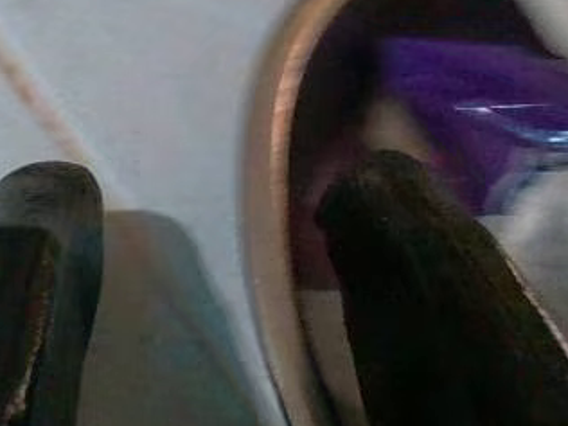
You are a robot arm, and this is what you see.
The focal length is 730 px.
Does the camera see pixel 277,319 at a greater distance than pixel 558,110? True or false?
false
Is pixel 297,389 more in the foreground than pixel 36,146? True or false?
true
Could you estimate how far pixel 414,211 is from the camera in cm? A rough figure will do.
~8 centimetres
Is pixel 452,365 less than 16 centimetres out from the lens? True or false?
true
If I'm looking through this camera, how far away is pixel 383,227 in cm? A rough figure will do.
~8 centimetres
